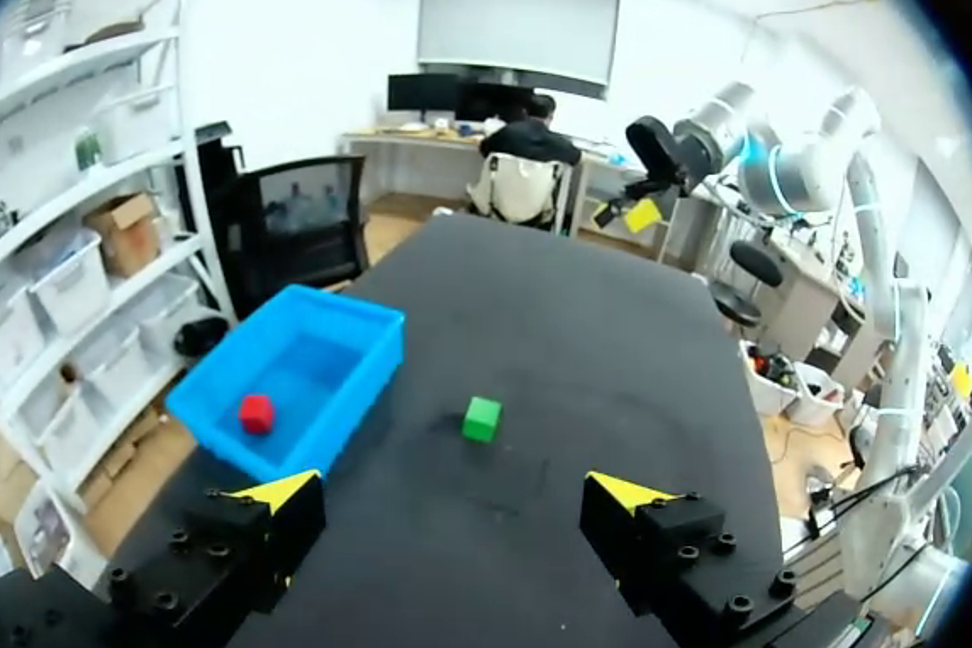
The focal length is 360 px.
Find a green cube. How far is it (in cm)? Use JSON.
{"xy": [480, 421], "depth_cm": 34.1}
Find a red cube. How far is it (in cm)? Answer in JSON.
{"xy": [258, 413], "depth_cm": 31.7}
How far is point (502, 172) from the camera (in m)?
1.806
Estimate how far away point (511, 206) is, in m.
1.940
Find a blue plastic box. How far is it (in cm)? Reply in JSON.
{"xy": [323, 353], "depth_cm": 43.5}
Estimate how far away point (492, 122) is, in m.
2.165
